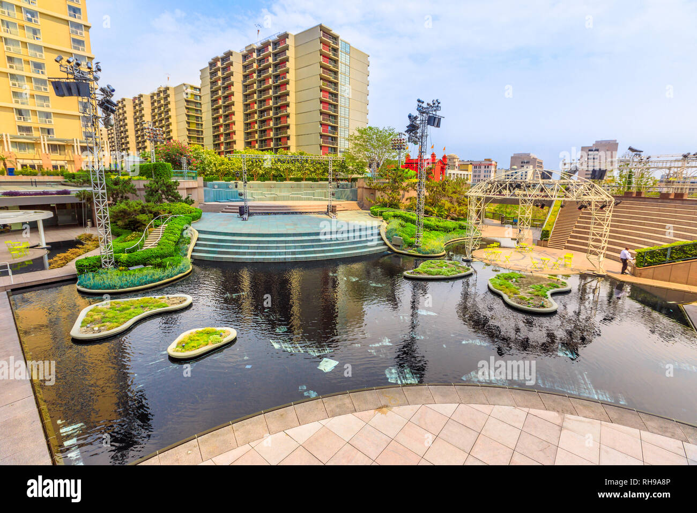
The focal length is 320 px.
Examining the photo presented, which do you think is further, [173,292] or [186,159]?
[186,159]

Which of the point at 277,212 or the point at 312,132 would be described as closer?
the point at 277,212

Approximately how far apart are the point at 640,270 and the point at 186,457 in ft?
79.3

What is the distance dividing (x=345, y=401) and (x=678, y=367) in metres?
10.3

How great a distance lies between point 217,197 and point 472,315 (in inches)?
1386

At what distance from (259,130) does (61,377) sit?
73955 mm

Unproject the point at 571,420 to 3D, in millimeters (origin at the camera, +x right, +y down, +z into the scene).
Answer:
(5056, 3721, 7195)

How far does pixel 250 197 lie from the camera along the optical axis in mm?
41750

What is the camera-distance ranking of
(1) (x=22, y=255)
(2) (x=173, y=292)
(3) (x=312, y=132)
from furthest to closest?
(3) (x=312, y=132) > (1) (x=22, y=255) > (2) (x=173, y=292)

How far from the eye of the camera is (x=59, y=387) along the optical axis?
8203 mm

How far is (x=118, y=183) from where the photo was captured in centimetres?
2591

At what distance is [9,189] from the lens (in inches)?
1072

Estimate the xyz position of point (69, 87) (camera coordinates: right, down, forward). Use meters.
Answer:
(-11.72, -7.12, 13.37)

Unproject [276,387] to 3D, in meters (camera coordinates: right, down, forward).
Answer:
(-1.89, 3.44, 8.38)

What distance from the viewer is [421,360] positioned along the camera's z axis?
978 centimetres

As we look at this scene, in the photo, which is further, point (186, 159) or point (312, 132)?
point (312, 132)

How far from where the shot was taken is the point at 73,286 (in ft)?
51.2

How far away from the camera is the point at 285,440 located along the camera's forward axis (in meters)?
6.49

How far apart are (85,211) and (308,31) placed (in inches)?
2118

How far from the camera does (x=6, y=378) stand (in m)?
8.27

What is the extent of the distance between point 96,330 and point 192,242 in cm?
1125

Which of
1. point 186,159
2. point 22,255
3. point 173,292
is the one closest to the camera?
point 173,292
